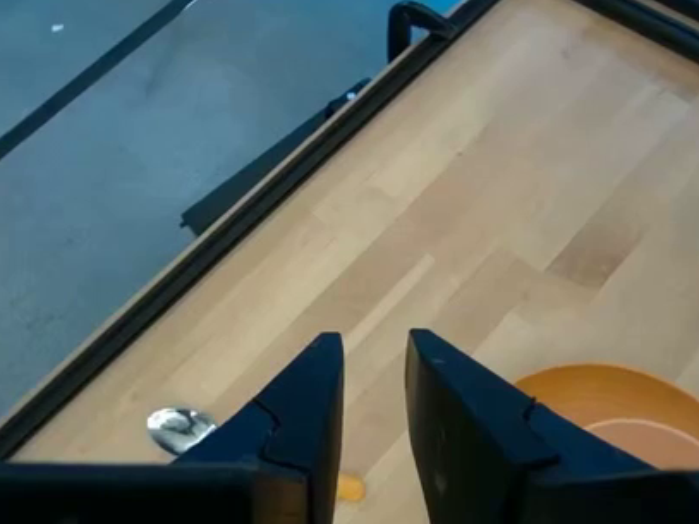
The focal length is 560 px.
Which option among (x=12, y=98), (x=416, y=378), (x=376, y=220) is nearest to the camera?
(x=416, y=378)

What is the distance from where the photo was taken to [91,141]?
169.6cm

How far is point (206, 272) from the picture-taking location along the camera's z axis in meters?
0.55

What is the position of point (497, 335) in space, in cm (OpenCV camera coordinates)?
(13.4, 6.8, 51.8)

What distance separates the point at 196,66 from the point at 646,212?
5.243ft

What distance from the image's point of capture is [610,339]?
0.51m

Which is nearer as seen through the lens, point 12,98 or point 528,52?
point 528,52

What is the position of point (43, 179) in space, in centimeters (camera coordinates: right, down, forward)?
(-93.6, -25.2, 164.0)

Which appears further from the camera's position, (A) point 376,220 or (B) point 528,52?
(B) point 528,52

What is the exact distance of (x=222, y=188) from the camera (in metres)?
0.99

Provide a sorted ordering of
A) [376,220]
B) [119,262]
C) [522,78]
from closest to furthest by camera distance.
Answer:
[376,220] < [522,78] < [119,262]

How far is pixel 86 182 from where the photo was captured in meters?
1.63

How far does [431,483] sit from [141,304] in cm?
49.3

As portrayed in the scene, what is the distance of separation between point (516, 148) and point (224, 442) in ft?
1.93

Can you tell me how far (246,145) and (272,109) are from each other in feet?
0.50

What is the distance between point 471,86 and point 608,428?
0.38 meters

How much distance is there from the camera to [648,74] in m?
0.64

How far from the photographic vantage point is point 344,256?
1.822ft

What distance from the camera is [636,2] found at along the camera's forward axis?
662 mm

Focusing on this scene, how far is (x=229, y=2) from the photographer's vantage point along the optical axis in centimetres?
194.0

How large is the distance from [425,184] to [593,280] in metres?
0.19

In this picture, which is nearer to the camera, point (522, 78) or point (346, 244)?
point (346, 244)

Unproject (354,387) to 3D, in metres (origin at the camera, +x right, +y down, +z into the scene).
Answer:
(0.004, 0.113, 0.502)
